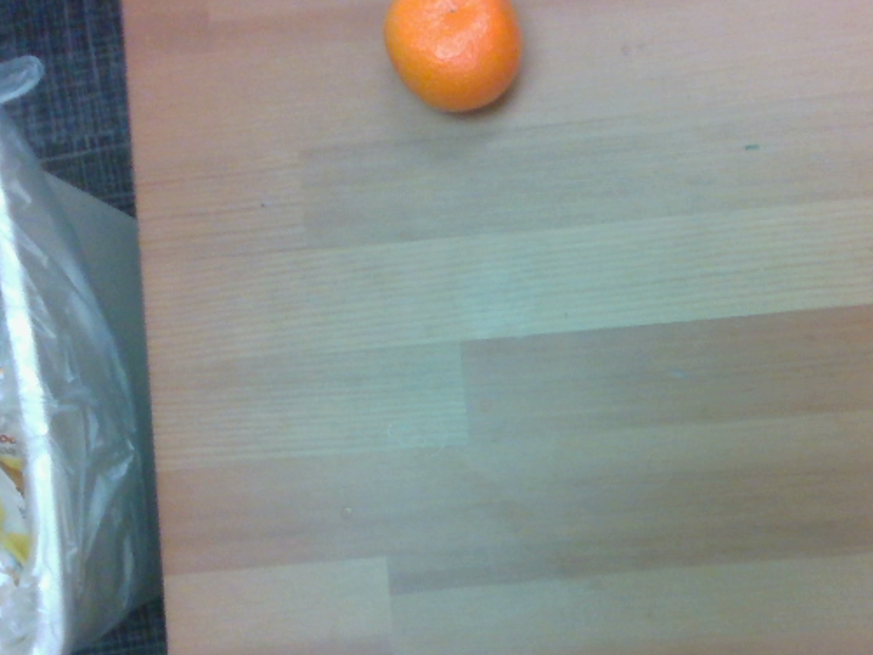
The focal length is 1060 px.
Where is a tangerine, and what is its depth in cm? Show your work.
Position in the image: (454, 37)
Edges: (384, 41), (522, 41)
Size in the image = 522 − 384 = 138 px
Physical size ≈ 5.3 cm
Distance = focal length × physical size / size in the image = 1060 × 5.3 / 138 = 40.7 cm
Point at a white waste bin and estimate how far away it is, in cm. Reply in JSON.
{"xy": [44, 406], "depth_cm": 49.4}
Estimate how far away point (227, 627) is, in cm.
43.1
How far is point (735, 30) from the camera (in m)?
0.436
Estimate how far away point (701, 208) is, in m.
0.433
